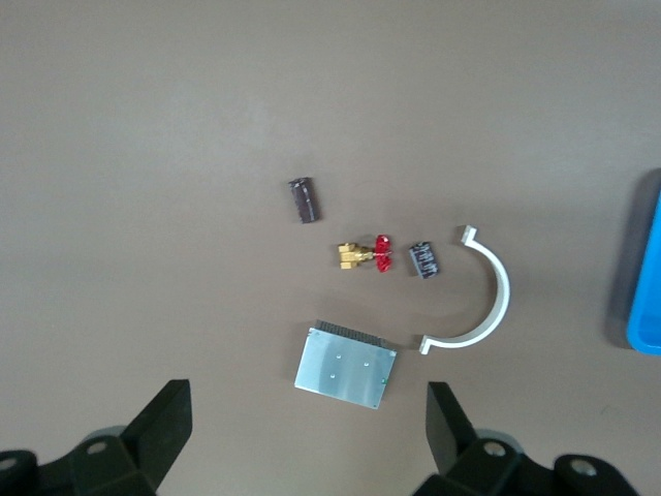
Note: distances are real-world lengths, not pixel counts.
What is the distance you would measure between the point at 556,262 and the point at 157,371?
2.094 ft

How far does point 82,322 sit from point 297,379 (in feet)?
1.19

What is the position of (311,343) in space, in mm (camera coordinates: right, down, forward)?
(-32, 132, 582)

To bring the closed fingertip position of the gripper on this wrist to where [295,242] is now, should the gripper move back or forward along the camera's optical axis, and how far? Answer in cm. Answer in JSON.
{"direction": "forward", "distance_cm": 43.0}

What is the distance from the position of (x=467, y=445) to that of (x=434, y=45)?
54.2 centimetres

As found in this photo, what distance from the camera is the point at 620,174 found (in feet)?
1.80

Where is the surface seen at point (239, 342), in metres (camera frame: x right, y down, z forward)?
(-0.149, 0.142, 0.630)

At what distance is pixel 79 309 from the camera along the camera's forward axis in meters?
0.63

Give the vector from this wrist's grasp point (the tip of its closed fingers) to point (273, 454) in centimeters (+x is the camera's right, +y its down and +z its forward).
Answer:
(-9.1, 27.4, 49.9)

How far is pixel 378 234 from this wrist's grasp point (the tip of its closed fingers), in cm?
43.6

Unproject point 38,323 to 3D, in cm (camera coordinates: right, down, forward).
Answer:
(-47.7, 11.6, 64.2)

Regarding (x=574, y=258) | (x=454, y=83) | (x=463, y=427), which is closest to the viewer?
(x=463, y=427)

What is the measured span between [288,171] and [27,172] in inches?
15.57

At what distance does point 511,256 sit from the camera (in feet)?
1.90

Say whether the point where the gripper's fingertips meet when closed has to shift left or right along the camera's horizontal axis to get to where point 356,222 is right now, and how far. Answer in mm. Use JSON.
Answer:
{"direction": "right", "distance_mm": 44}

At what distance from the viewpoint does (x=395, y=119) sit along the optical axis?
1.812 ft

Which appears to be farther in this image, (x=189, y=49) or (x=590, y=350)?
(x=590, y=350)

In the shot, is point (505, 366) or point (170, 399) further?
point (505, 366)

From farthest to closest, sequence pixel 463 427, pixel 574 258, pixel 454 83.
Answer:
pixel 574 258
pixel 454 83
pixel 463 427

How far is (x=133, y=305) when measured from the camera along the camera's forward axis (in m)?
0.63

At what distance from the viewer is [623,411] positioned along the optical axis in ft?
2.02

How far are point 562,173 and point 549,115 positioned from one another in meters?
0.08

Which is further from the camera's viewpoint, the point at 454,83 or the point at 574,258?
the point at 574,258

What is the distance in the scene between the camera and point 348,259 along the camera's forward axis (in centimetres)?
57.1

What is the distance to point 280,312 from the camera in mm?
616

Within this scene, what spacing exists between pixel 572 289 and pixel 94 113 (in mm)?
742

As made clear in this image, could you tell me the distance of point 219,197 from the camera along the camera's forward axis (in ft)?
1.93
